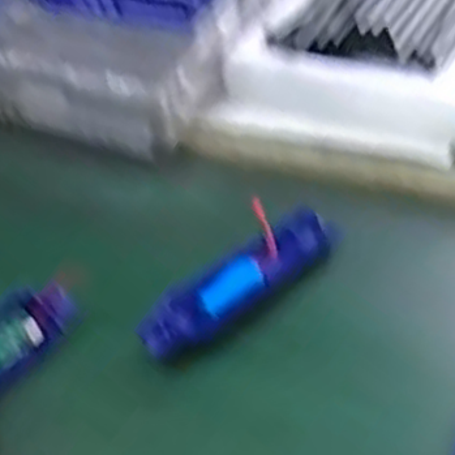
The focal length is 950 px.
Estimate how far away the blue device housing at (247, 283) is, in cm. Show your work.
Endpoints: (144, 345), (331, 226)
True size ≈ 14.7 cm
Size in pixels = sqrt((331 - 144)^2 + (345 - 226)^2) = 222 px
Distance = focal length * true size / size in pixels = 950 * 14.7 / 222 = 62.9 cm
